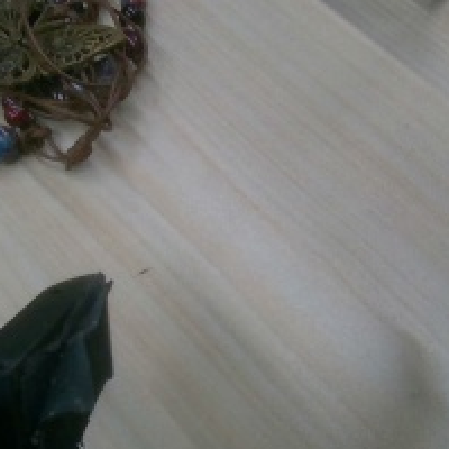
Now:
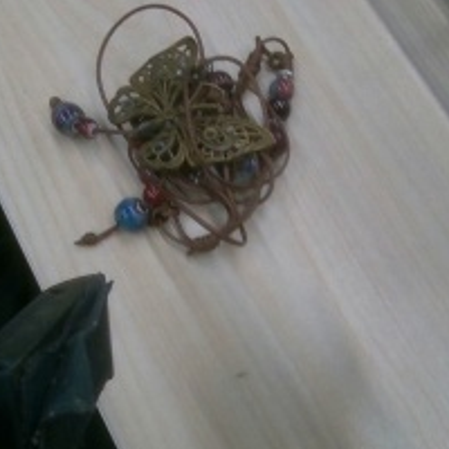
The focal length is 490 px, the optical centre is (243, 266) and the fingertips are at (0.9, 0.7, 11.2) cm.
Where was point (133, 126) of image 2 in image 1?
out of view
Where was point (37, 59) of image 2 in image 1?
out of view
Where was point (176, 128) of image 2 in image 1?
[25, 47]
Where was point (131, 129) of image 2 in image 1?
out of view
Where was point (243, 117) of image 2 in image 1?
[94, 27]
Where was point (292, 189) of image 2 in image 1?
[164, 89]
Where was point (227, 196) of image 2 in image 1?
[92, 100]
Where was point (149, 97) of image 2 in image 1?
out of view
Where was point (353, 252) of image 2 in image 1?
[237, 130]
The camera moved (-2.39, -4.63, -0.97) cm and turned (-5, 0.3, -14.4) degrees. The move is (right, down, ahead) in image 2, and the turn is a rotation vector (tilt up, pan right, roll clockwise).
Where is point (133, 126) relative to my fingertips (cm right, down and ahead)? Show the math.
Match in image 1: out of view, so can't triangulate
Depth by eye ≈ 13.8 cm
Right of the camera = (x − centre x) × depth ÷ focal length = (133 − 243) × 13.8 ÷ 490 = -3.1 cm
Down from the camera = (y − centre y) × depth ÷ focal length = (126 − 266) × 13.8 ÷ 490 = -3.9 cm
Offset = (right, down, depth) − fingertips = (-3.1, -3.9, 13.8) − (0.9, 0.7, 11.2) = (-4.0, -4.6, 2.6) cm
Would the fingertips close on that exact spot? no
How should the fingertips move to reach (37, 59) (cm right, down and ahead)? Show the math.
Match in image 1: out of view, so can't triangulate
Depth by eye ≈ 15.5 cm
Right of the camera = (x − centre x) × depth ÷ focal length = (37 − 243) × 15.5 ÷ 490 = -6.5 cm
Down from the camera = (y − centre y) × depth ÷ focal length = (59 − 266) × 15.5 ÷ 490 = -6.5 cm
Offset = (right, down, depth) − fingertips = (-6.5, -6.5, 15.5) − (0.9, 0.7, 11.2) = (-7.4, -7.2, 4.3) cm
Would the fingertips close on that exact spot? no
